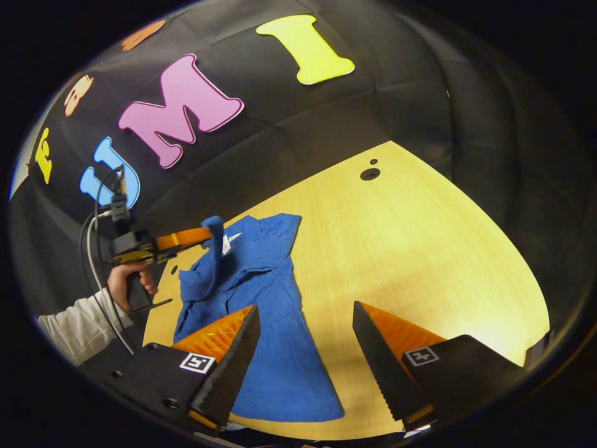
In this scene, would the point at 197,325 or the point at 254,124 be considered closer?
the point at 197,325

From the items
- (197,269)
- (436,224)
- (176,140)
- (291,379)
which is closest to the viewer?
(291,379)

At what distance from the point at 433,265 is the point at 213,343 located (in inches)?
11.83

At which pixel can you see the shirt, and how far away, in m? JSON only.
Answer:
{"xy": [268, 323], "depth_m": 0.314}

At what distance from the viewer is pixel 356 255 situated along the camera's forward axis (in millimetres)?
343

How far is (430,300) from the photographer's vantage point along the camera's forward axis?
0.213m

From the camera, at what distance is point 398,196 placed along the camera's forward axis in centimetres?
38.8

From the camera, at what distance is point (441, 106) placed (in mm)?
429

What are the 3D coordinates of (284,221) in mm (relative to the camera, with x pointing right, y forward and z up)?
(-36, 511, 8)

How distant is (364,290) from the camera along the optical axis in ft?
0.933

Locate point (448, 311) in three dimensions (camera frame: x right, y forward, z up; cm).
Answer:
(20.1, 18.5, -13.1)

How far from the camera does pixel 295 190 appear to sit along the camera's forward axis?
63.7 centimetres

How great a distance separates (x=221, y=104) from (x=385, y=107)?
18.41 inches

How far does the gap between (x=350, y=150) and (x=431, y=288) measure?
1.695 feet

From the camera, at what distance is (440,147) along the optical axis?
0.558 meters

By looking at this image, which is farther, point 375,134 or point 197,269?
point 197,269

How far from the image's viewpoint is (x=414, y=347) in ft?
0.230

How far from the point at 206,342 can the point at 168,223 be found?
2.683 feet
